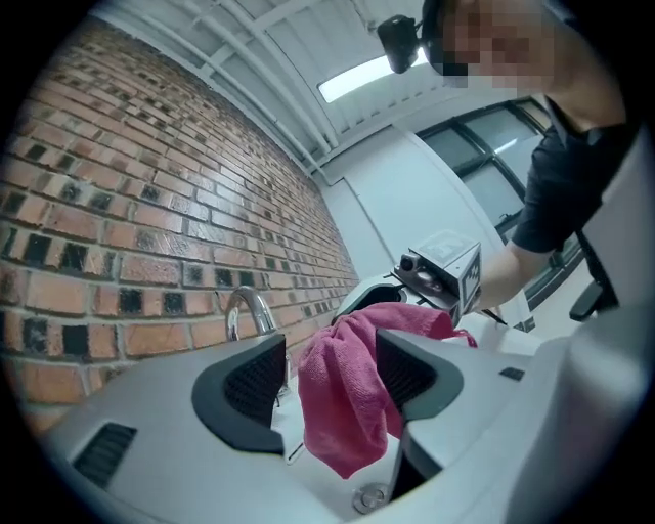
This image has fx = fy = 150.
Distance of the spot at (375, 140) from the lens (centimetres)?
167.2 cm
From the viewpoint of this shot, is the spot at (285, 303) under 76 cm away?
yes
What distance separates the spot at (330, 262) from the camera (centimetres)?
102.5 cm
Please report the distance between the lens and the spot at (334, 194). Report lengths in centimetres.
181.9 cm
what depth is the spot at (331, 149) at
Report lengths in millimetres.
1720 mm
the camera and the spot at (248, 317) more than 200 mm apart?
yes
